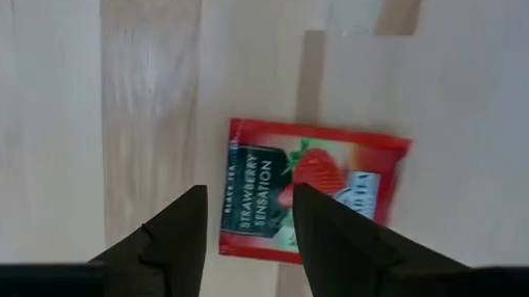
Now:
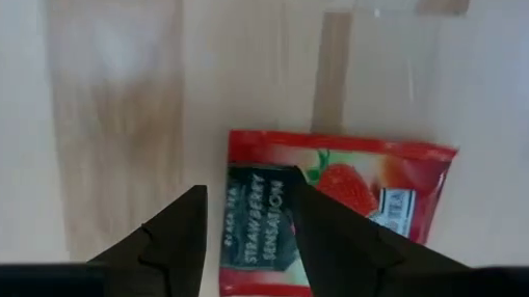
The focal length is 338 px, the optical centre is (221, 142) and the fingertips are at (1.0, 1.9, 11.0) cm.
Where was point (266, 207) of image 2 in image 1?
[258, 181]
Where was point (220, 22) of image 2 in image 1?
[228, 38]
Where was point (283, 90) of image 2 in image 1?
[273, 89]
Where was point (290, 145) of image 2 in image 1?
[278, 132]
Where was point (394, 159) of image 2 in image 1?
[361, 147]
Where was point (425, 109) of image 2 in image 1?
[385, 106]
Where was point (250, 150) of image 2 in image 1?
[247, 134]
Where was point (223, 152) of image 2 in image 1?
[226, 137]
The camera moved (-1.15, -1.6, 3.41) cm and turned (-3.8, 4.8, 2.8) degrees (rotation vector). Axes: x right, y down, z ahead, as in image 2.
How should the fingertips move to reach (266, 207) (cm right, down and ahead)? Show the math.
In image 1: (258, 181)
Lens distortion: small
Without the rotation = (258, 181) rotated by (3.8, -4.8, -2.8) degrees = (231, 157)
Shift in y = 157 − 207 = -50 px
Pixels from centre = 157 − 142 = 15 px
Depth = (focal length × move down − pixels from centre × move ahead) / shift = (338 × (-1.6) − 15 × 3.41) / (-50) = (-540.8 − 51.15) / (-50) = -591.95 / (-50) = 11.8 cm
Right of the camera = (x − centre x) × depth / focal length = (266 − 221) × 11.8 / 338 = 1.6 cm
Down from the camera = (y − centre y) × depth / focal length = (207 − 142) × 11.8 / 338 = 2.3 cm
Offset = (right, down, depth) − fingertips = (1.6, 2.3, 11.8) − (1.0, 1.9, 11.0) = (0.6, 0.4, 0.8) cm
Is that point where the fingertips would close? maybe
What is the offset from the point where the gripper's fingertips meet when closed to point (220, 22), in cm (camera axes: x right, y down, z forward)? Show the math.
In image 1: (228, 38)
Lens distortion: small
Without the rotation = (228, 38) rotated by (3.8, -4.8, -2.8) degrees = (194, 13)
Shift in x = 194 − 220 = -26 px
Pixels from centre = 194 − 221 = -27 px
Depth = (focal length × move right − pixels from centre × move ahead) / shift = (338 × (-1.15) − (-27) × 3.41) / (-26) = (-388.7 − (-92.07)) / (-26) = -296.63 / (-26) = 11.4 cm
Right of the camera = (x − centre x) × depth / focal length = (220 − 221) × 11.4 / 338 = 0.0 cm
Down from the camera = (y − centre y) × depth / focal length = (22 − 142) × 11.4 / 338 = -4.0 cm
Offset = (right, down, depth) − fingertips = (0.0, -4.0, 11.4) − (1.0, 1.9, 11.0) = (-1.0, -5.9, 0.4) cm
Is that point where the fingertips would close? no
